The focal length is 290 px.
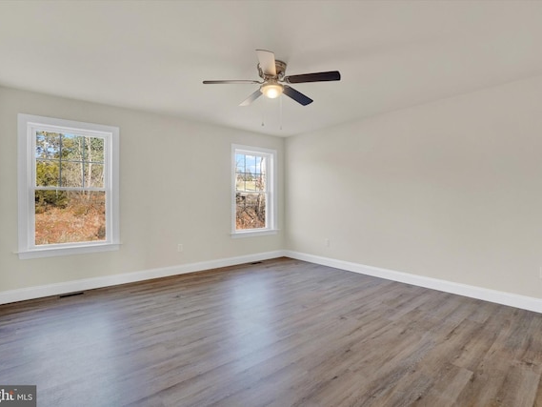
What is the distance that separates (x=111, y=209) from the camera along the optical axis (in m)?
4.22

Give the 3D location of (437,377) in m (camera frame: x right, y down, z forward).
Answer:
(1.16, 1.21, 2.02)

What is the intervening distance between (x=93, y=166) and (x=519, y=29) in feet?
16.1

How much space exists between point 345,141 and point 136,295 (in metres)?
3.96

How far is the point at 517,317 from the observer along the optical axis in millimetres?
3002

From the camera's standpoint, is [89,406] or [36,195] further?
[36,195]

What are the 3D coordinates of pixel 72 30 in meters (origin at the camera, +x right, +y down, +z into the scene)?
(-1.57, -1.37, 2.35)

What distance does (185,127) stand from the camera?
192 inches

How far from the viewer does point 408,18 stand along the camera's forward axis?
86.1 inches

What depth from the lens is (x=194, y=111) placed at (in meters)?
4.44

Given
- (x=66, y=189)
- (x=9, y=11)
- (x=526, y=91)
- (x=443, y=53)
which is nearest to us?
(x=9, y=11)

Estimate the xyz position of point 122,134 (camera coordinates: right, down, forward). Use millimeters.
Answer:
(-2157, -997, 4286)

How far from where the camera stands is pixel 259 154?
19.5ft

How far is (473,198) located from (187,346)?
11.9 ft

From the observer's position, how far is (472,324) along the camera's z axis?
2.86 meters

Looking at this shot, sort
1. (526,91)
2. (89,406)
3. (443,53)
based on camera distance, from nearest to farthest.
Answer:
(89,406), (443,53), (526,91)

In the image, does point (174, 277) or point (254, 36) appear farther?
point (174, 277)

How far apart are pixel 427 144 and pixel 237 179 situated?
3.25 meters

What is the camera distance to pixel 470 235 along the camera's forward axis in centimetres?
364

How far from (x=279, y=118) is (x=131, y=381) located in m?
3.95

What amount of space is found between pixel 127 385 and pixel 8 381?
82cm

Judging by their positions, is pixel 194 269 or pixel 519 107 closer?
pixel 519 107

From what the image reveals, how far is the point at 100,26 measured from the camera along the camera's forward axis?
229 centimetres
